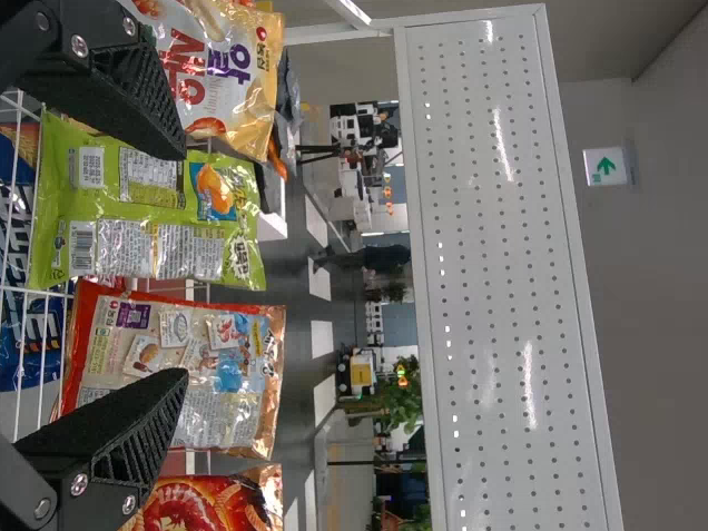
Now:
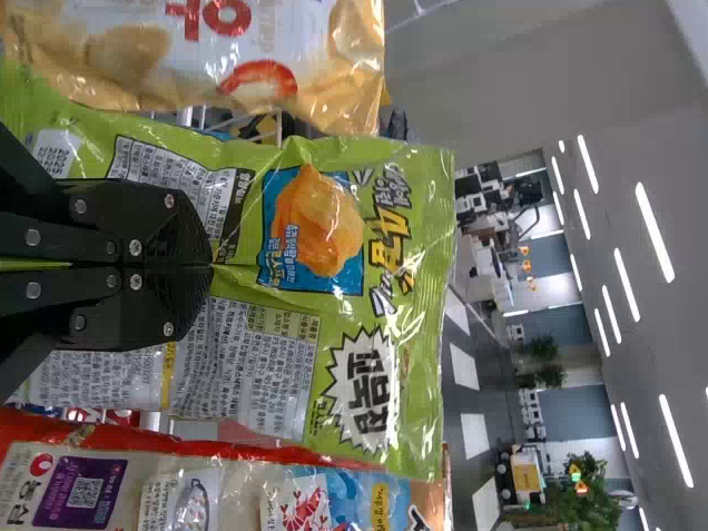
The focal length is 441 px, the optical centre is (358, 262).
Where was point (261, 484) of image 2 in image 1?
[207, 316]
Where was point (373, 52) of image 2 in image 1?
[268, 111]
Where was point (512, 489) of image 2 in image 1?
[348, 383]
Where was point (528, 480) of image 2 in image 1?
[362, 376]
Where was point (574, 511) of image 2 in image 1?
[395, 400]
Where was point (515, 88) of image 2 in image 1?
[388, 45]
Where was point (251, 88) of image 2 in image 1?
[201, 131]
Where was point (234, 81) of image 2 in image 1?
[192, 127]
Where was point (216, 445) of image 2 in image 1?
[187, 302]
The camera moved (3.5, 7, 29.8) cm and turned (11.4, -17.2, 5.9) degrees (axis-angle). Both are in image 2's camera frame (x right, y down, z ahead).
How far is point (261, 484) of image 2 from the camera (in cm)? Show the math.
Same point in image 1: (207, 316)
Lens distortion: small
Corrected for the turn = (207, 316) rotated by (-11.4, 17.2, -5.9) degrees = (352, 412)
Disparity in x = 352 - 261 = 91 px
Pixels from centre = 352 - 358 = -6 px
Depth = (focal length * move right - pixels from centre * move ahead) / disparity = (441 * 3.5 - (-6) * 29.8) / 91 = (1543.5 - (-178.8)) / 91 = 1722.3 / 91 = 18.9 cm
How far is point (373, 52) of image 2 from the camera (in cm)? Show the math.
Same point in image 1: (268, 111)
Lens distortion: small
Corrected for the turn = (268, 111) rotated by (-11.4, 17.2, -5.9) degrees = (393, 209)
Disparity in y = 209 - 52 = 157 px
Pixels from centre = 209 - 262 = -53 px
Depth = (focal length * move down - pixels from centre * move ahead) / disparity = (441 * 7 - (-53) * 29.8) / 157 = (3087 - (-1579.4)) / 157 = 4666.4 / 157 = 29.7 cm
